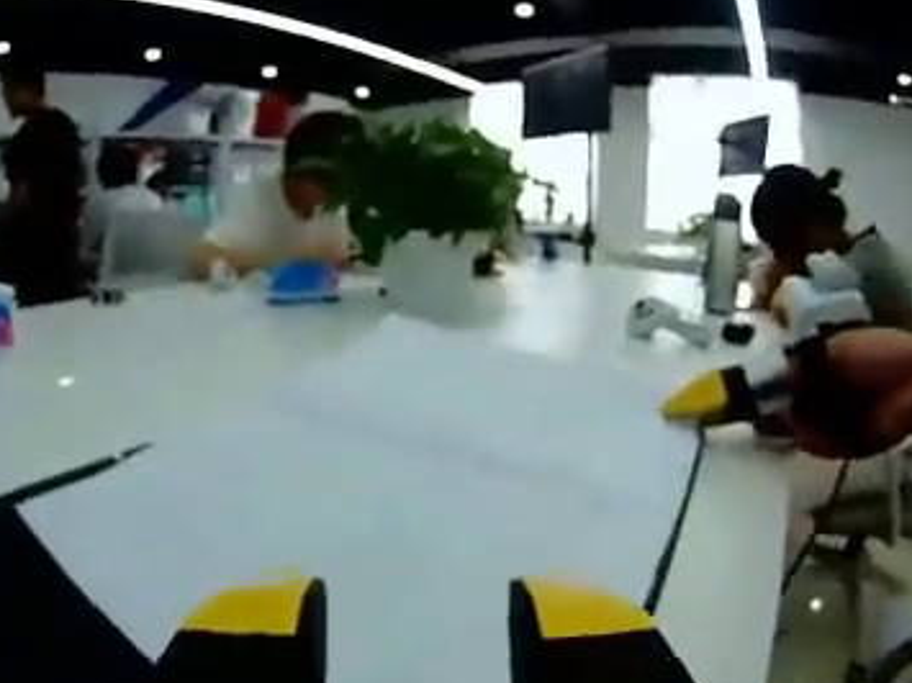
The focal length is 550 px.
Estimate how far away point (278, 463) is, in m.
0.319
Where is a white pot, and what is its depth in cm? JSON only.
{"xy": [425, 268], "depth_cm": 83.8}
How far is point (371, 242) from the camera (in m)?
0.790
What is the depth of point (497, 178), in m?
0.749
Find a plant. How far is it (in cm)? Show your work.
Position in the image: (438, 178)
Opposite edges: (343, 200), (509, 162)
Apparent span = √((509 − 343)² + (200 − 162)²) = 170 px
Physical span ≈ 25.0 cm
Depth = focal length × physical span ÷ apparent span = 550 × 25.0 ÷ 170 = 80.9 cm
